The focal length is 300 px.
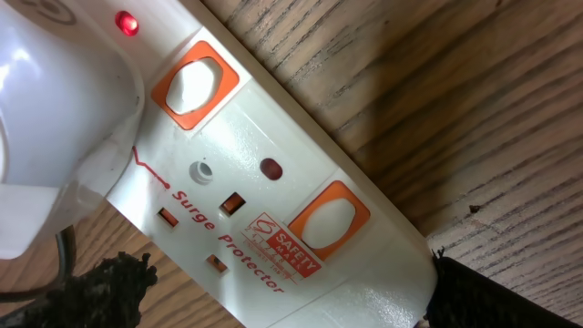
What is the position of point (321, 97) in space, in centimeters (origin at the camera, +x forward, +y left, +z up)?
(9.9, -1.1, 2.2)

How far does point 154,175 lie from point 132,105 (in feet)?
0.10

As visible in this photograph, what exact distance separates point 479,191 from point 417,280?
3.8cm

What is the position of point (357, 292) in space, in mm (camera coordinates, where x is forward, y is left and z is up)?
(91, -21, -40)

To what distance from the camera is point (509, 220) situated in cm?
10.0

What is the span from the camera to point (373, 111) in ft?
0.32

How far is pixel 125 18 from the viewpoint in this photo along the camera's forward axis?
0.260ft

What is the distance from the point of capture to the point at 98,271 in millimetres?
76

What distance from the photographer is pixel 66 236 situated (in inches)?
5.65

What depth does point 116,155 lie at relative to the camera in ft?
0.26

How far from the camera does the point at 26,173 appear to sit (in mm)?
60

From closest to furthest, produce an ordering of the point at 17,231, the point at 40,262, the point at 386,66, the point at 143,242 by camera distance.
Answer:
the point at 17,231 → the point at 386,66 → the point at 143,242 → the point at 40,262

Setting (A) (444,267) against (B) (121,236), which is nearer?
(A) (444,267)

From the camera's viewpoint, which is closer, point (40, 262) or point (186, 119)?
point (186, 119)

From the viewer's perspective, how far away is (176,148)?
8.8 cm

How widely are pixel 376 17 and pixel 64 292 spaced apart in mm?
107

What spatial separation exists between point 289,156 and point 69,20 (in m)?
0.06
